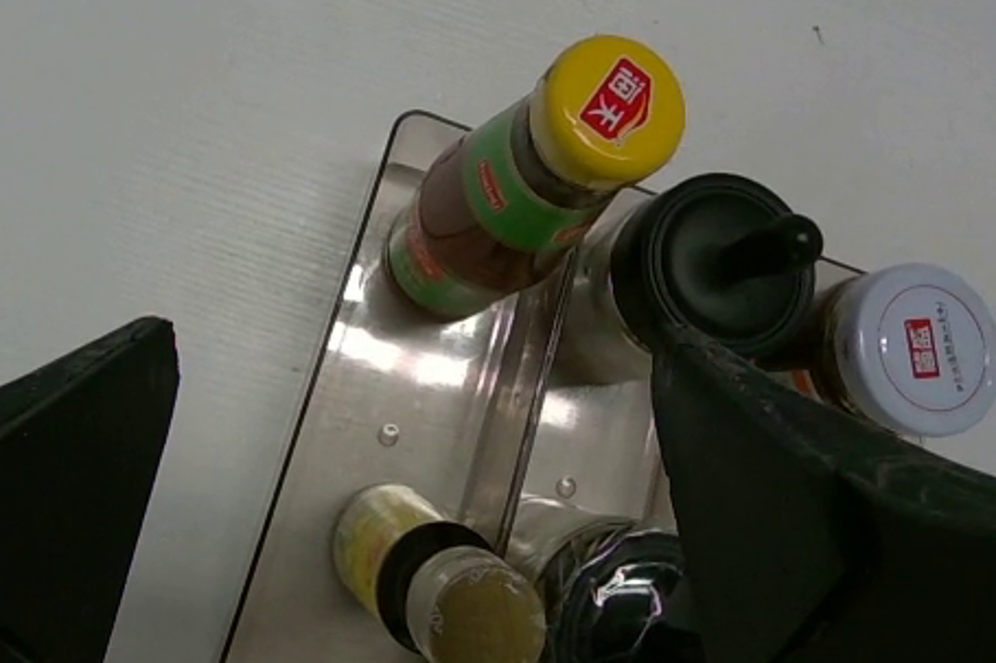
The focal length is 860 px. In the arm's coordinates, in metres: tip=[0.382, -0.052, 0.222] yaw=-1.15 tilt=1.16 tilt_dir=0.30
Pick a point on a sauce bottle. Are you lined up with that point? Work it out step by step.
Sauce bottle: pixel (498, 211)
Where the gripper would land if lowered vertically: (301, 410)
Error right in the image ≈ 0.038 m
Error up in the image ≈ 0.045 m
Image right, in the arm's axes = (cos(yaw), sin(yaw)) = (cos(-1.15), sin(-1.15)) = (0.408, -0.913)
Image up, in the arm's axes = (-sin(yaw), cos(yaw)) = (0.913, 0.408)
Move = error right × image right + error up × image up = 0.038 × (0.408, -0.913) + 0.045 × (0.913, 0.408) = (0.057, -0.016) m
Goal = tip + move = (0.382, -0.052) + (0.057, -0.016) = (0.439, -0.068) m
Distance to move = √(0.057² + (-0.016)²) = 0.059 m
Lined up (within 0.02 m)? 0.059 ≥ 0.02, so no
